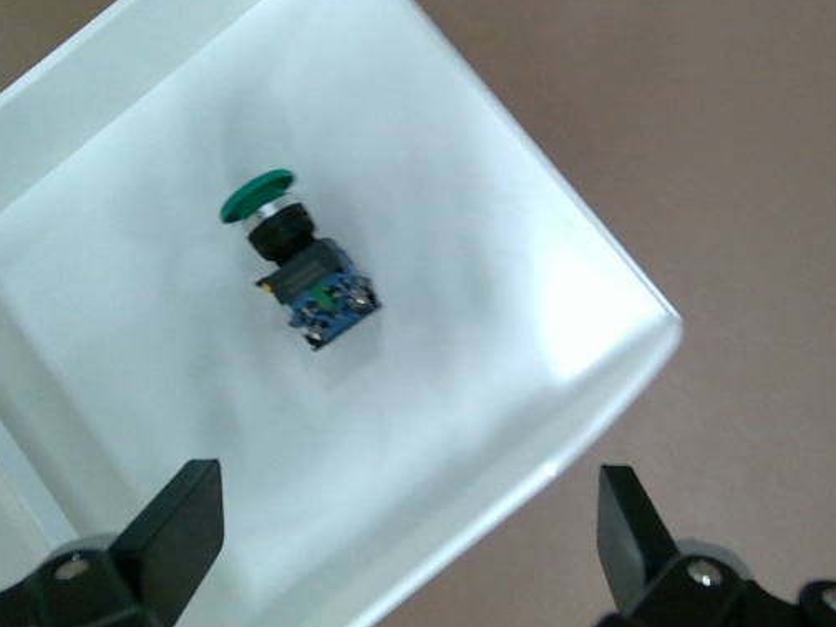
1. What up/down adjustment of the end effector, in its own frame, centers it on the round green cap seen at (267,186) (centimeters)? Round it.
up: 7
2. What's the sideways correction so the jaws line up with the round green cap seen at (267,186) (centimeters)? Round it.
left: 7
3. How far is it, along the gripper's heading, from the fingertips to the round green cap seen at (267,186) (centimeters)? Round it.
13
